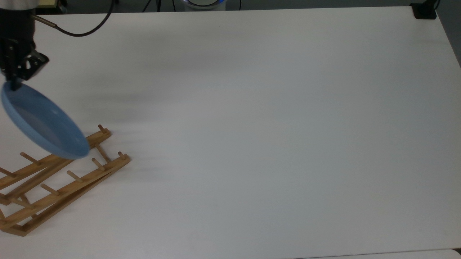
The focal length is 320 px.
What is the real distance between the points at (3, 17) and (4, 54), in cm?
9.4
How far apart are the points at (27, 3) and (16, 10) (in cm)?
3.5
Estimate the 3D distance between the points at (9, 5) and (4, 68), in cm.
14.9
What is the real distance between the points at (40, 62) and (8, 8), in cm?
9.8
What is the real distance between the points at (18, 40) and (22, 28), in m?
0.03
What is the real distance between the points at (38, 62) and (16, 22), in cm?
7.3
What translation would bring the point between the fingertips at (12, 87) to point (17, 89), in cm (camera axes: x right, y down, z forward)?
1.4, 0.5, -0.9
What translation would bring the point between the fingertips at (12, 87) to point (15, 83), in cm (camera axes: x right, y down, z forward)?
1.6, -0.6, -1.5
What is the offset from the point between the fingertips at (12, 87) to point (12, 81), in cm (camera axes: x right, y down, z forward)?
1.4, -0.8, -2.3
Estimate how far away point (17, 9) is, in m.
0.51
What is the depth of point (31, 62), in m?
0.57
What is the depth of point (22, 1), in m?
0.50
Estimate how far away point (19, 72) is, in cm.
59.7
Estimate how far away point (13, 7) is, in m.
0.50
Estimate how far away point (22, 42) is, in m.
0.55
